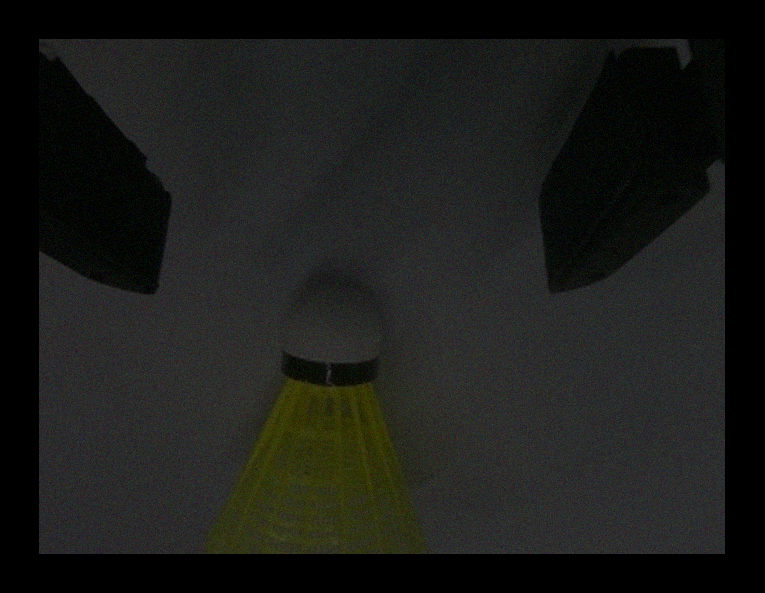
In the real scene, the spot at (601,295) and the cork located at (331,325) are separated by 7 centimetres, point to point.
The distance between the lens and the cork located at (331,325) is 12 centimetres.
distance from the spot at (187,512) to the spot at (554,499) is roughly 15 centimetres
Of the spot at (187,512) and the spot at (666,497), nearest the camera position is the spot at (666,497).
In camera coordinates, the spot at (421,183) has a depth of 12 centimetres.
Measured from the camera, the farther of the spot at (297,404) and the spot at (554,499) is the spot at (554,499).
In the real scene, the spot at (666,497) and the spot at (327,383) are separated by 11 centimetres, point to point.
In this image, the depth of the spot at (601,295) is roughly 12 centimetres.
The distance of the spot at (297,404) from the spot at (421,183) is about 7 centimetres.
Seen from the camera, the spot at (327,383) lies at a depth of 12 centimetres.
